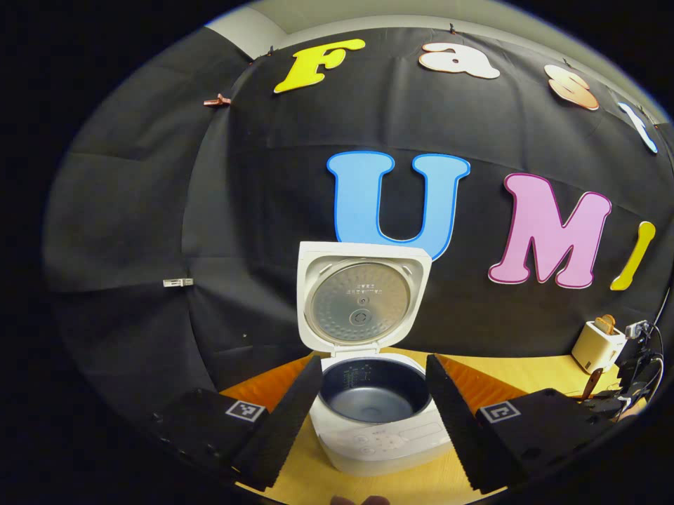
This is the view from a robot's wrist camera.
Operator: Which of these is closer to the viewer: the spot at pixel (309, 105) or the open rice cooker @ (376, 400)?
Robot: the open rice cooker @ (376, 400)
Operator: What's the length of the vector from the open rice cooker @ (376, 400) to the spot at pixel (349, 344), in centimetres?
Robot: Close to 16.1 centimetres.
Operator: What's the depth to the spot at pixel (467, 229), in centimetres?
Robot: 44.2 centimetres.
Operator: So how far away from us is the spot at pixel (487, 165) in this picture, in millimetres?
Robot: Roughly 385 millimetres from the viewpoint.
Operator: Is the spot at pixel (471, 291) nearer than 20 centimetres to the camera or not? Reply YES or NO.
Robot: NO.
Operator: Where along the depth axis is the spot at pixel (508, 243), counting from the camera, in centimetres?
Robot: Its depth is about 40.3 centimetres.
